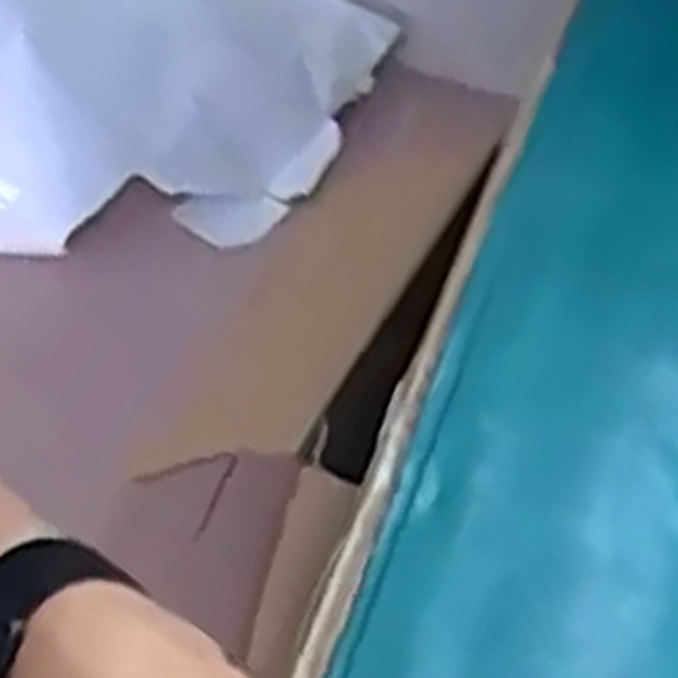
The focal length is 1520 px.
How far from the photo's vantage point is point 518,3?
65.89 inches

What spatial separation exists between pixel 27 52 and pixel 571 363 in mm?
1186

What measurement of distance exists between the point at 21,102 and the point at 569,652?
4.260ft

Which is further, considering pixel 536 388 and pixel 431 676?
pixel 536 388

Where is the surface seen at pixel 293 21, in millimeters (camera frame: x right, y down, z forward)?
(-49, -335, 1659)

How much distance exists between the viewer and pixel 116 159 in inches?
63.99

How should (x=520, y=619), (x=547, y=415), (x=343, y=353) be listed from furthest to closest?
(x=343, y=353), (x=547, y=415), (x=520, y=619)

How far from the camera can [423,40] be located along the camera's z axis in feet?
6.005

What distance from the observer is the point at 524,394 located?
1.791 feet

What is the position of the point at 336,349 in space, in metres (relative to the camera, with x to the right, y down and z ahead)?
(-0.004, 0.018, 2.507)

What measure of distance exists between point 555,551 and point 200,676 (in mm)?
144

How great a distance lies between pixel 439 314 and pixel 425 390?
0.037 meters

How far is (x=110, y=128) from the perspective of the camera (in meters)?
1.615

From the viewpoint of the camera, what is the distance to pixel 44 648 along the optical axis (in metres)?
0.376

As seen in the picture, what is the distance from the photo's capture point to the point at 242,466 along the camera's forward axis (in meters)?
1.156

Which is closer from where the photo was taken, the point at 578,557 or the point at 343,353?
the point at 578,557

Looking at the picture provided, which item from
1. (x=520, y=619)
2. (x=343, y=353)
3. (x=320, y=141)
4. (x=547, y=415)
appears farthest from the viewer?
(x=343, y=353)

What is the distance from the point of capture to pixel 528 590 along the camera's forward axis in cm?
46.5

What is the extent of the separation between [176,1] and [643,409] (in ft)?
3.893

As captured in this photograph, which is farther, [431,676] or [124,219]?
[124,219]

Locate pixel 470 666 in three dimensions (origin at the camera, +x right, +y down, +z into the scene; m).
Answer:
(0.040, 0.100, 0.460)

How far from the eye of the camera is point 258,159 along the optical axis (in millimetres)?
1651
